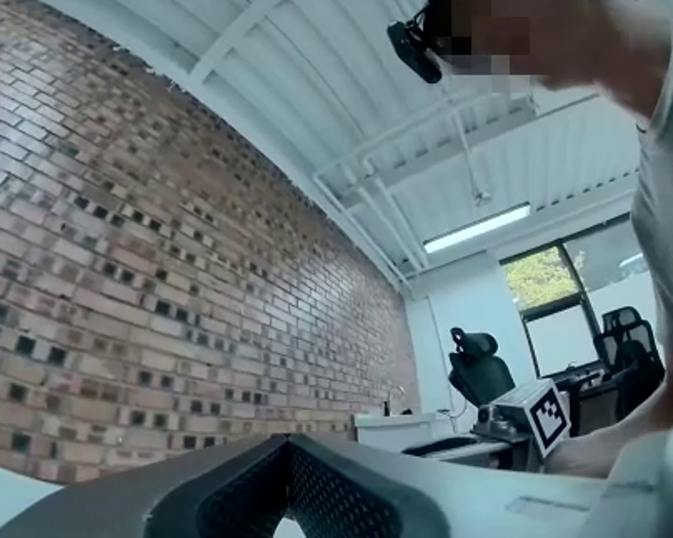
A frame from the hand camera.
Estimate depth: the spot at (265, 142).
A) 0.78 m
B) 1.68 m
B)
Estimate how far the spot at (272, 184) lies from the spot at (257, 348) in the physical scene.
A) 2.56 m
B) 1.12 m
C) 1.69 m
D) 0.74 m
B)
what depth is the spot at (498, 283) at
A) 2.22 m
B) 3.16 m
B)
How far away does the spot at (272, 184) sit from the point where this was shot?
A) 1.63 m
B) 0.64 m
C) 1.02 m
D) 0.40 m
A)
I want to know how far the spot at (265, 142) is from the spot at (87, 115).
A) 2.33 m
B) 1.18 m
B)
closer to camera: the spot at (89, 285) or the spot at (87, 115)?
A) the spot at (87, 115)
B) the spot at (89, 285)
B)
Is the spot at (257, 348) nearer than 0.6 m to the camera or not?
A) No
B) Yes
A)
